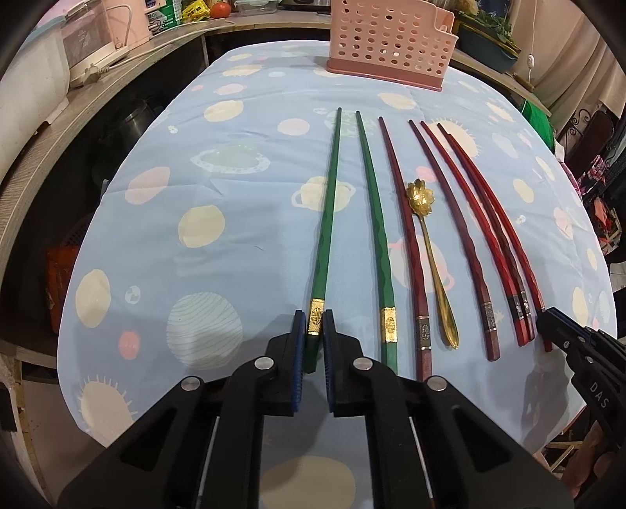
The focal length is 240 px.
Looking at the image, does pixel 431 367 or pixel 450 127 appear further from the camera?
pixel 450 127

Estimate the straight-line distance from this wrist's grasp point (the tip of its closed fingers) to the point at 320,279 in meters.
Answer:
0.02

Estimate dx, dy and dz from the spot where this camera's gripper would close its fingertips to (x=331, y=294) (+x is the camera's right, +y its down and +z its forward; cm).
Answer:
(1.0, -1.2, 0.3)

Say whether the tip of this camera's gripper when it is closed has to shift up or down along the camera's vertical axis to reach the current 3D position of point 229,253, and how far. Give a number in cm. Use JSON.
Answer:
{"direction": "up", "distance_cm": 3.5}

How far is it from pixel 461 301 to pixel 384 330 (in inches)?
2.32

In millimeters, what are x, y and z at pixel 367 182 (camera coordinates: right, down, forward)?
(41, -54, 172)

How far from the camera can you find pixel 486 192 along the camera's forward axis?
0.585 feet

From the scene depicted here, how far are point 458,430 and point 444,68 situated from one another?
41.7 centimetres

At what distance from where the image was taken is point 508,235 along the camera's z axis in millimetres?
158

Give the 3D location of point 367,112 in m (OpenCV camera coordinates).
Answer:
(0.057, -0.151, 0.220)

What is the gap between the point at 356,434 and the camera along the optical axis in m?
0.10

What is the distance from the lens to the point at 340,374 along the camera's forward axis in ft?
0.24

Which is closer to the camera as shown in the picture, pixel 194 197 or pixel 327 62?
pixel 194 197

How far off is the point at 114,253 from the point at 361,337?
185mm

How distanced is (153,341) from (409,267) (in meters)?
0.17

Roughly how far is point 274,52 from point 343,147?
0.33 metres

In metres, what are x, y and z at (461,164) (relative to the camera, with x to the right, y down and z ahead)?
(0.146, -0.088, 0.193)

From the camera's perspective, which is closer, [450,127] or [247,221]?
[247,221]

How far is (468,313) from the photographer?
0.13 m

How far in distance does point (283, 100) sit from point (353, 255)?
197mm

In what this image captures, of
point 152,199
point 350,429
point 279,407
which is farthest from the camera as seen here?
point 152,199

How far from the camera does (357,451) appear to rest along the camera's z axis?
0.09 m

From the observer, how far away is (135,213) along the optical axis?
0.15 metres

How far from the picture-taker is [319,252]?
0.471ft

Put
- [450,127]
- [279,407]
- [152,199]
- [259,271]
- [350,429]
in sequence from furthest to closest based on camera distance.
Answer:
[450,127] → [152,199] → [259,271] → [350,429] → [279,407]

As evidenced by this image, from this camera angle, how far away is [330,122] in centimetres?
20.6

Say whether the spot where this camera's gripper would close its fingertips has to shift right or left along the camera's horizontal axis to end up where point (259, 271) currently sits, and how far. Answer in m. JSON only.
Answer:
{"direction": "left", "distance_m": 0.031}
